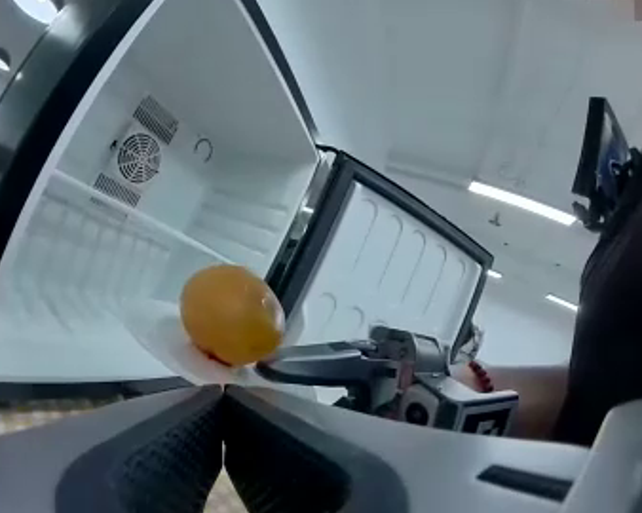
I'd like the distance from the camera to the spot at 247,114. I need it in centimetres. It's 42 cm away.
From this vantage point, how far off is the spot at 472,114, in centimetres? 325 cm from the camera.
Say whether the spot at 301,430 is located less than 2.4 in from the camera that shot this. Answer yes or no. no
